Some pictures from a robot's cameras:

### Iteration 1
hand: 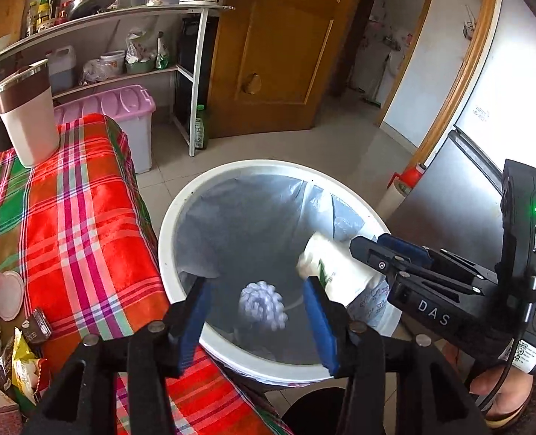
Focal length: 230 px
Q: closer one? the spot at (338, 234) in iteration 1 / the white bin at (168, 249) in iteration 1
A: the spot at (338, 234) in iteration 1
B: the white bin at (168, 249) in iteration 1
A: B

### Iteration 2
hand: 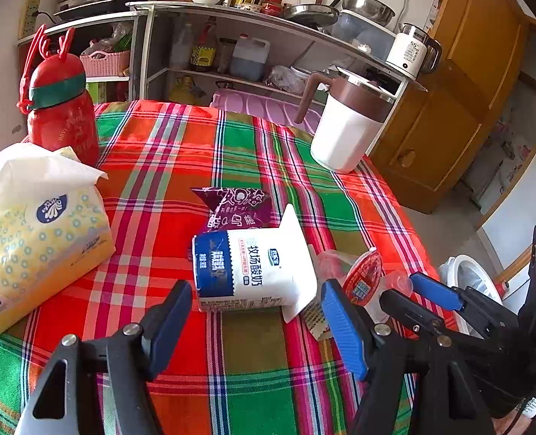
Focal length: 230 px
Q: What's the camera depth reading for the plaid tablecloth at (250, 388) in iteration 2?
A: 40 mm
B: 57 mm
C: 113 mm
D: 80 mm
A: C
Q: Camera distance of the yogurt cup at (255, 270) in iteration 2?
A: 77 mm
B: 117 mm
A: B

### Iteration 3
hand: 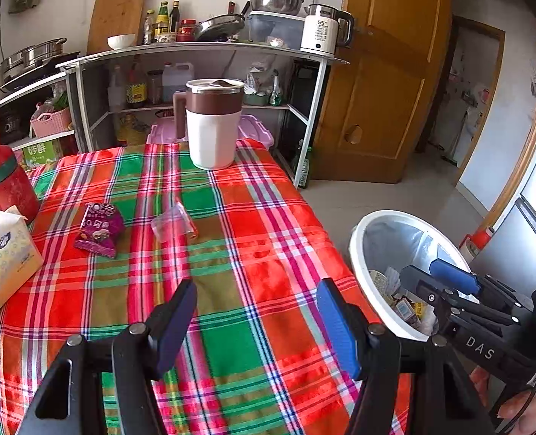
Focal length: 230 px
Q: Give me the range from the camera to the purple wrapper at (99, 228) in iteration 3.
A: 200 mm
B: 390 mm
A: A
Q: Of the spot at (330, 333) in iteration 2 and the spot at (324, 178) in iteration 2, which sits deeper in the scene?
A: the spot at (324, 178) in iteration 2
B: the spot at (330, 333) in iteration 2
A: A
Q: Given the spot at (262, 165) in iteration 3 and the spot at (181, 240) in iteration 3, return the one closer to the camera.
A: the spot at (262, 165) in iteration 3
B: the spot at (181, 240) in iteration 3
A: B
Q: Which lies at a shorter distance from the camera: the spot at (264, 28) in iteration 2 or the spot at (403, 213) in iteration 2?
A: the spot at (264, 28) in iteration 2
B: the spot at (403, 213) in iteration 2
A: B
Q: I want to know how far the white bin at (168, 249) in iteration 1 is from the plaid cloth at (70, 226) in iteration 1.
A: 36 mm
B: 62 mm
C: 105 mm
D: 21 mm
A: C
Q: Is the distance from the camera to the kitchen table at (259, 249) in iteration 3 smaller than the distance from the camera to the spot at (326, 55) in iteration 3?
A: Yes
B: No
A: A
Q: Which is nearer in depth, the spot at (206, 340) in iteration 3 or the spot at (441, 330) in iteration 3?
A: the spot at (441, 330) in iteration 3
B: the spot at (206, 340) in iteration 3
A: A
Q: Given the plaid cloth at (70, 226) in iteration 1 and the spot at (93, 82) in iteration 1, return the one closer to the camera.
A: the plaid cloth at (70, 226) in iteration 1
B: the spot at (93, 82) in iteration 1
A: A
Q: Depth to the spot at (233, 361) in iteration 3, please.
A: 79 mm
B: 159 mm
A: B
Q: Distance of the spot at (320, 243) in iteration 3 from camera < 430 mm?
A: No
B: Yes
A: B
